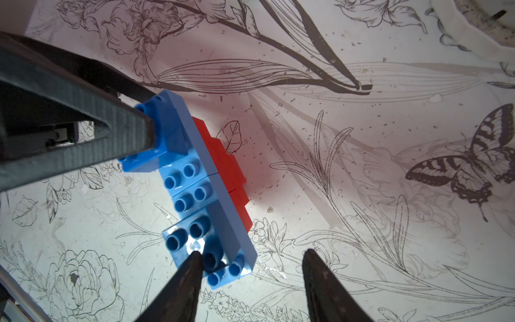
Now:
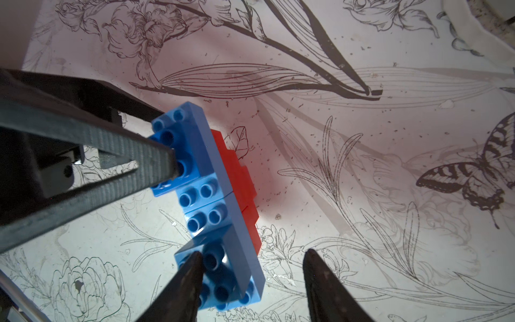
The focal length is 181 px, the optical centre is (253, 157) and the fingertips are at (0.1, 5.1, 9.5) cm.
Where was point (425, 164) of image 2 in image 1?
[414, 158]
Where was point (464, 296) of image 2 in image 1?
[453, 289]
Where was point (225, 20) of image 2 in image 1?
[220, 17]
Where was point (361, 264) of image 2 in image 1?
[352, 257]
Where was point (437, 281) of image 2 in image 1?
[426, 274]
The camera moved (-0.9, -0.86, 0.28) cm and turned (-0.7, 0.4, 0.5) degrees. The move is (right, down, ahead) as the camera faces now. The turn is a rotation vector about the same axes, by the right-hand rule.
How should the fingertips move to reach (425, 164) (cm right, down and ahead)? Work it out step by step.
Same point in image 1: (414, 158)
Lens distortion: small
Without the rotation = (414, 158) rotated by (0.7, -0.4, -0.5) degrees = (412, 154)
Shift in x = 412 − 425 = -13 px
Pixels from centre = 412 − 253 = 159 px
Depth = (focal length × move right − pixels from centre × move ahead) / shift = (181 × (-0.9) − 159 × 0.28) / (-13) = (-162.9 − 44.52) / (-13) = -207.42 / (-13) = 16.0 cm
Right of the camera = (x − centre x) × depth / focal length = (425 − 253) × 16.0 / 181 = 15.2 cm
Down from the camera = (y − centre y) × depth / focal length = (164 − 157) × 16.0 / 181 = 0.6 cm
Offset = (right, down, depth) − fingertips = (15.2, 0.6, 16.0) − (0.1, 5.1, 9.5) = (15.1, -4.5, 6.5) cm
Between the fingers? no
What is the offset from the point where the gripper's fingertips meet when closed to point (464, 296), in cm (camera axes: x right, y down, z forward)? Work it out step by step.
Same point in image 1: (453, 289)
Lens distortion: small
Without the rotation = (453, 289) rotated by (0.7, -0.4, -0.5) degrees = (450, 283)
Shift in x = 450 − 464 = -14 px
Pixels from centre = 450 − 253 = 197 px
Depth = (focal length × move right − pixels from centre × move ahead) / shift = (181 × (-0.9) − 197 × 0.28) / (-14) = (-162.9 − 55.16) / (-14) = -218.06 / (-14) = 15.6 cm
Right of the camera ≈ 18.2 cm
Down from the camera ≈ 11.2 cm
Offset = (right, down, depth) − fingertips = (18.2, 11.2, 15.6) − (0.1, 5.1, 9.5) = (18.1, 6.1, 6.1) cm
Between the fingers? no
